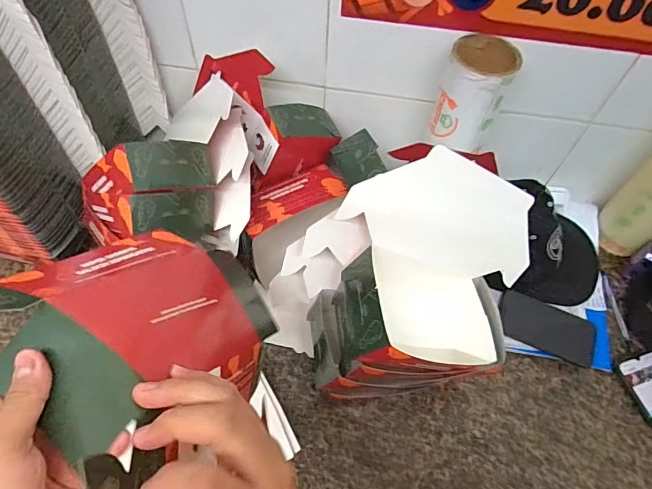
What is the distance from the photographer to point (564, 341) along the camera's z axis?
0.655 m

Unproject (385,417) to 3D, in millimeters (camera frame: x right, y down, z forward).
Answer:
(84, 243, 605)

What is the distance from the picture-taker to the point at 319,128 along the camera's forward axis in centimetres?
64.4

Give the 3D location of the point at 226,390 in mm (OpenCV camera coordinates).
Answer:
(-62, 90, 266)

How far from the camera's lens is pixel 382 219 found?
477 mm

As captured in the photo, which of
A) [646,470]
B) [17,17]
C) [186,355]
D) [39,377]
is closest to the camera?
[39,377]

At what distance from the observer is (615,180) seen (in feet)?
2.286

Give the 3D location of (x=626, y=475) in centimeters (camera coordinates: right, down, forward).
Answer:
(40.1, 30.8, 57.7)

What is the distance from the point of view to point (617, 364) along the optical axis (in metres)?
0.650

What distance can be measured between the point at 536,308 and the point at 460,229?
244 millimetres

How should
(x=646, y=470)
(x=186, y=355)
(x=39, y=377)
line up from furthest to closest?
1. (x=646, y=470)
2. (x=186, y=355)
3. (x=39, y=377)

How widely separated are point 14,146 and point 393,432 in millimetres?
606

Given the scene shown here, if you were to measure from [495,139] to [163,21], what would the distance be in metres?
0.530

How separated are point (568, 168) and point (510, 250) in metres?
0.262

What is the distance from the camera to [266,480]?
238 mm

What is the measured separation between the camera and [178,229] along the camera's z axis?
0.568 meters

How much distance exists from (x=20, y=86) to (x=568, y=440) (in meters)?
0.843

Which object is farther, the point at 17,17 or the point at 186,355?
the point at 17,17

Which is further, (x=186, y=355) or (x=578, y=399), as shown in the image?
(x=578, y=399)

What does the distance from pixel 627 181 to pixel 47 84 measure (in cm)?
83.8

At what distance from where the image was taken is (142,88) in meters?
0.694

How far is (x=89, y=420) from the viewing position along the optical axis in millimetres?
276

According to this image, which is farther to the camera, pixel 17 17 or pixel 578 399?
pixel 578 399
